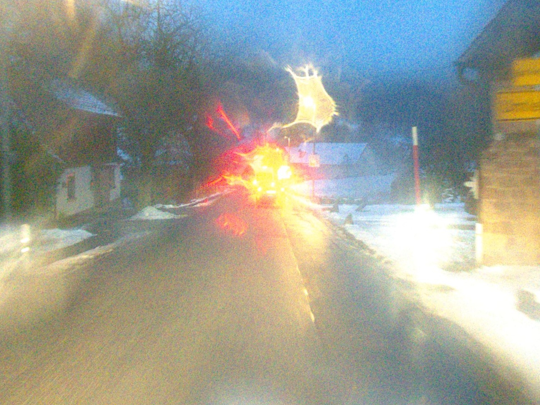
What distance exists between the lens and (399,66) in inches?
439

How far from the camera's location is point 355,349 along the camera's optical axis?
6.48 m

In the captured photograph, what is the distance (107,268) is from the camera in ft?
41.6

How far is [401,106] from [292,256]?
4.20 meters

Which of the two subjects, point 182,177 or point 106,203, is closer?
point 106,203

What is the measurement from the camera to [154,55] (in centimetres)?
2755

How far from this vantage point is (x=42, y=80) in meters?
15.7

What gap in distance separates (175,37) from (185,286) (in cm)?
2262

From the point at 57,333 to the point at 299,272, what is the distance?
524cm

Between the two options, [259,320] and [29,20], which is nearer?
[259,320]

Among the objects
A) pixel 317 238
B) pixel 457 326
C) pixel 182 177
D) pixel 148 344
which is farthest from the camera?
pixel 182 177

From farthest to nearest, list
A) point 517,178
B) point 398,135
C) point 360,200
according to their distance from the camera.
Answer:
point 360,200 > point 517,178 > point 398,135

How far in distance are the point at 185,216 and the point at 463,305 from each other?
74.4ft

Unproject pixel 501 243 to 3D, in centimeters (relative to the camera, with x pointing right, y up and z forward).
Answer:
(435, -74, 1244)

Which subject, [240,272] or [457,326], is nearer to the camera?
[457,326]

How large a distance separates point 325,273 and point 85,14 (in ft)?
23.9

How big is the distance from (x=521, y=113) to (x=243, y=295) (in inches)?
170

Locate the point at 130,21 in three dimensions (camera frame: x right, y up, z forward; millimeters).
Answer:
(-3206, 3952, 15359)

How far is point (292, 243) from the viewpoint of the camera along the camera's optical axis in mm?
17143

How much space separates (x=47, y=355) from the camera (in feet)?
21.1

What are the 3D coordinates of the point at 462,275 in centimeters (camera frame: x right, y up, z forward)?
(320, -117, 1110)

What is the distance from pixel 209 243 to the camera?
1702 cm

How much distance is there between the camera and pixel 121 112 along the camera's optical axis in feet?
81.9
